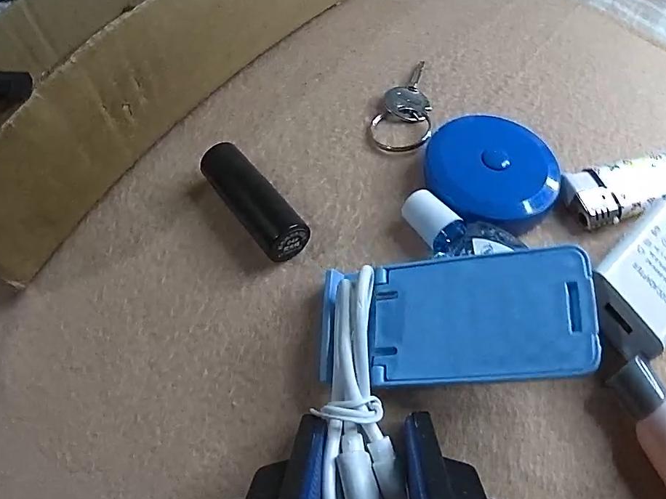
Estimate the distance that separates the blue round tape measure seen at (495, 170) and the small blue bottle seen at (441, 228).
The distance is about 32 mm.
